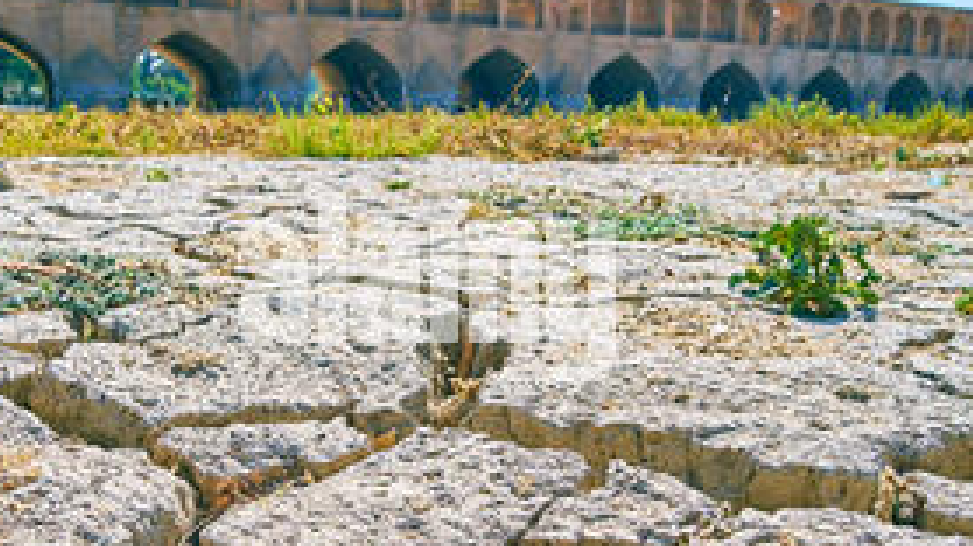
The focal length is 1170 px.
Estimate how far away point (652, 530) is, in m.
1.357
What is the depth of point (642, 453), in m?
1.533
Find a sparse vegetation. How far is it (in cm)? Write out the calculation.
Position in the image: (810, 271)
Endpoints: (736, 274), (876, 281)
Span in pixels = sqrt((876 - 736)^2 + (281 - 274)^2) = 140 px
True span: about 25.6 cm
Distance from the camera = focal length * true span / span in pixels = 1170 * 25.6 / 140 = 213.9 cm
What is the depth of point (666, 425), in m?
1.550
